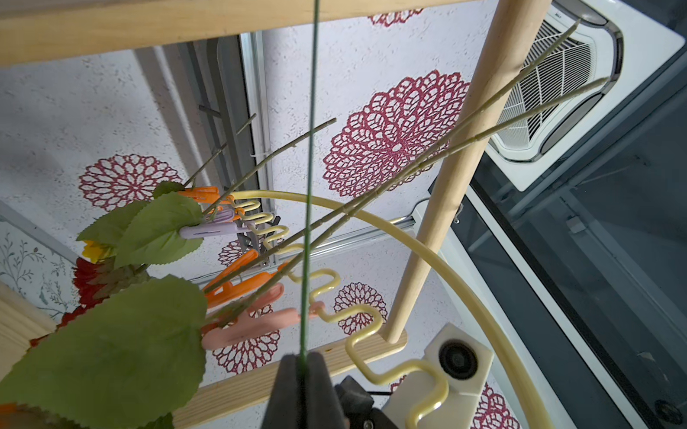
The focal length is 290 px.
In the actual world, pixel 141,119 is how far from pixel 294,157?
285 mm
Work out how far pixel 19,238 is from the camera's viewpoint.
407 mm
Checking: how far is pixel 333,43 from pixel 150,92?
278 mm
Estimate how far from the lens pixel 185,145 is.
476 mm
